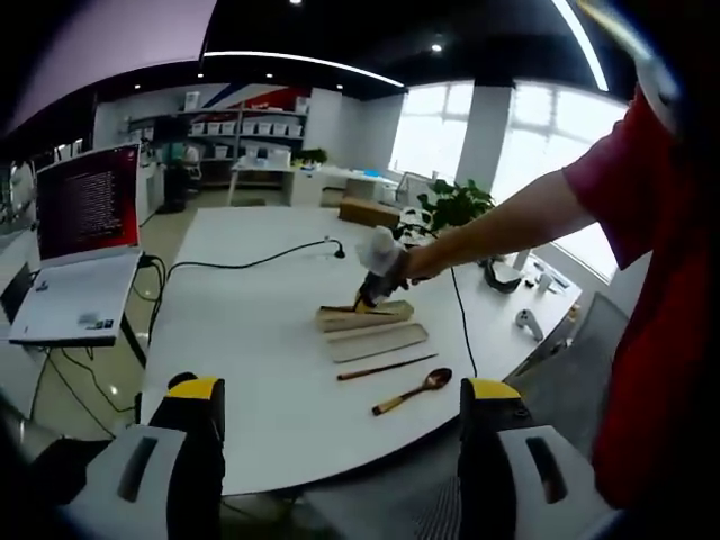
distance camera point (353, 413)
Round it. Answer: 32 cm
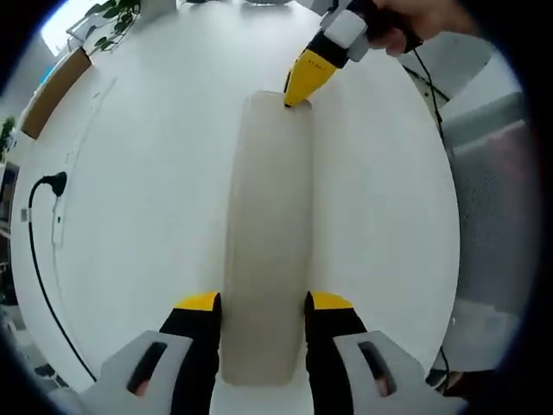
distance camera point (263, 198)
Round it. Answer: 11 cm
